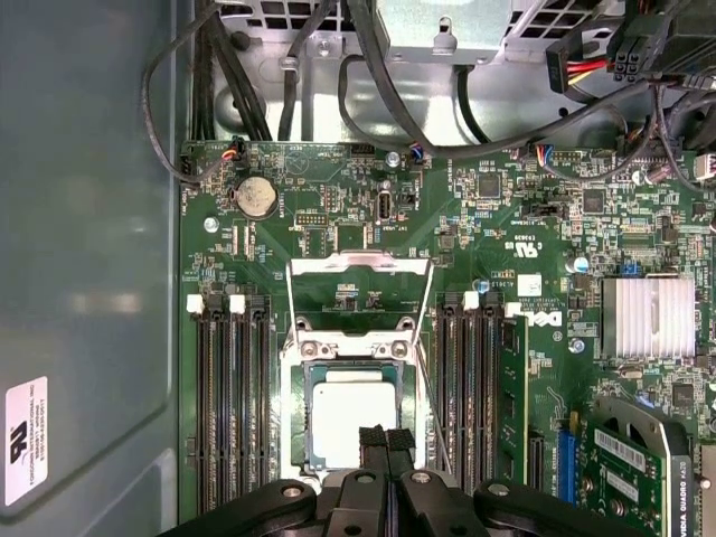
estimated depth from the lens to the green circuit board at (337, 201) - 23 centimetres
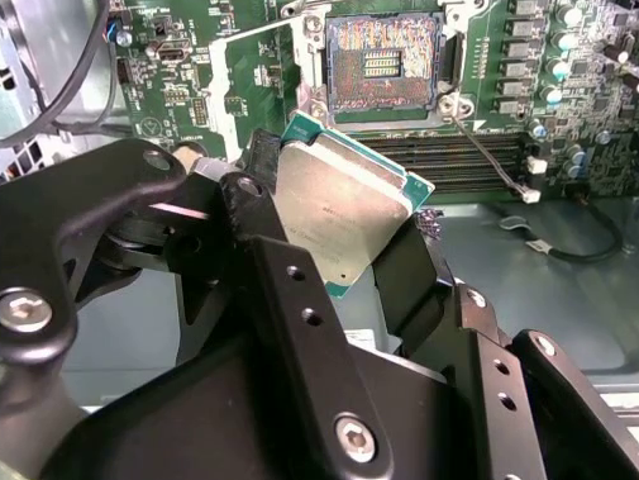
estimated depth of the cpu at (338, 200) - 14 centimetres
